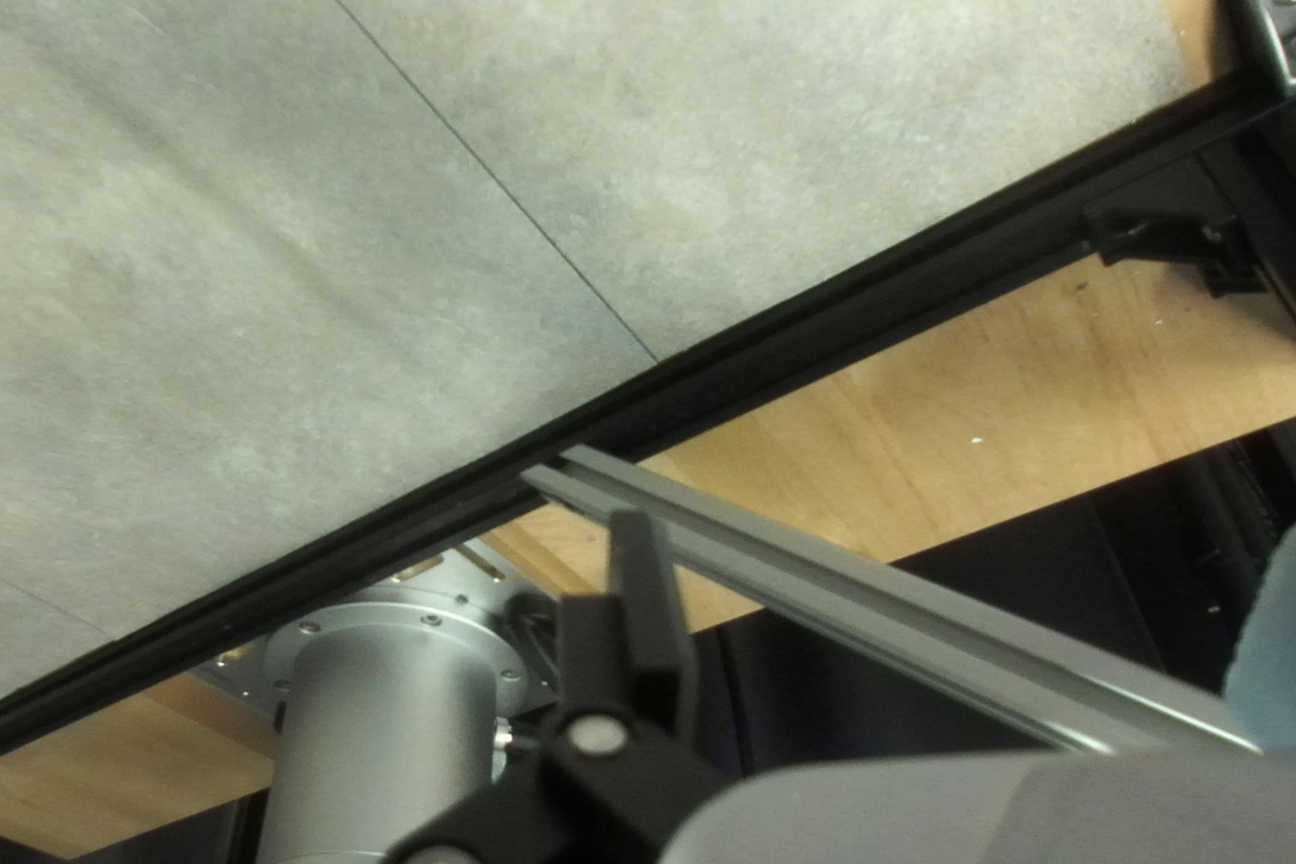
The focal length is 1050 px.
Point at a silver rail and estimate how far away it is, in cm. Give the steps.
Pixel: (847, 596)
Opposite edges: (873, 657), (907, 572)
Apparent size = sqrt((907 - 873)**2 + (657 - 572)**2) = 92 px
True size ~ 2.2 cm
Distance from the camera = focal length * true size / apparent size = 1050 * 2.2 / 92 = 25.1 cm
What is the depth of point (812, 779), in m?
0.083
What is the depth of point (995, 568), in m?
0.549
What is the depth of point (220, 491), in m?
0.416
